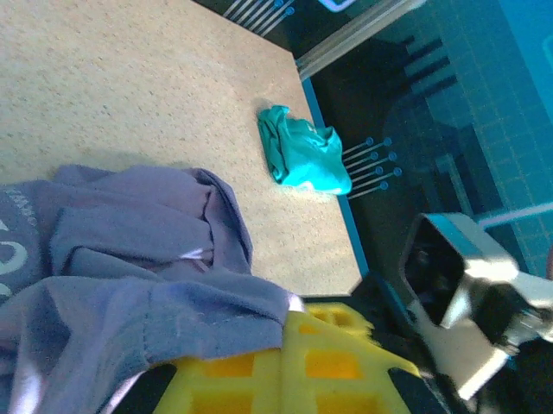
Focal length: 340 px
[INFO] distance from camera to the surface at 435,147: 69.8 cm
[INFO] the surface at 225,373 camera range: 6.6 cm
[INFO] the surface at 119,172 camera range: 34.4 cm
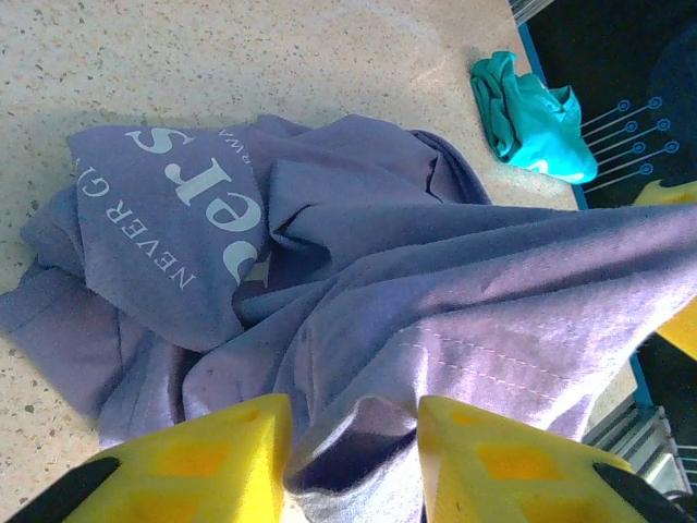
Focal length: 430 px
[INFO] distance from camera to the surface at 268,270: 24.1 cm
[INFO] the surface at 254,471 camera range: 6.2 cm
[INFO] the surface at 294,138 camera range: 30.7 cm
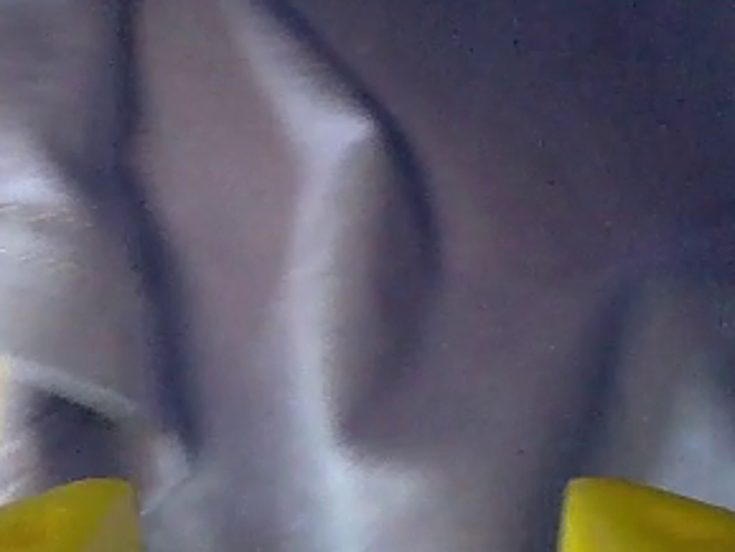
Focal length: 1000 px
[INFO] distance from camera to the surface at 362,220: 15.8 cm
[INFO] the surface at 685,108 camera range: 17.1 cm
[INFO] the surface at 672,169 camera range: 16.7 cm
